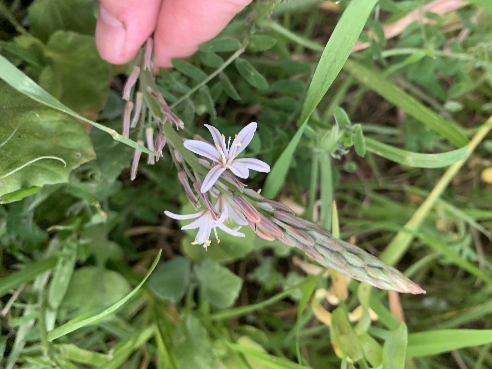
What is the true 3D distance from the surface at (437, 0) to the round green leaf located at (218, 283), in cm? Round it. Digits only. 15
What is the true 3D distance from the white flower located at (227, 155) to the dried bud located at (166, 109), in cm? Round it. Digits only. 2
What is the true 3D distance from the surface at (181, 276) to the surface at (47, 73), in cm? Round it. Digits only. 10
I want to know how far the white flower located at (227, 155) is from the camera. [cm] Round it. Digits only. 14
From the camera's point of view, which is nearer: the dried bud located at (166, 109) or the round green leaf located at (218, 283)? dried bud
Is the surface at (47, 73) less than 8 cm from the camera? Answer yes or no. No.
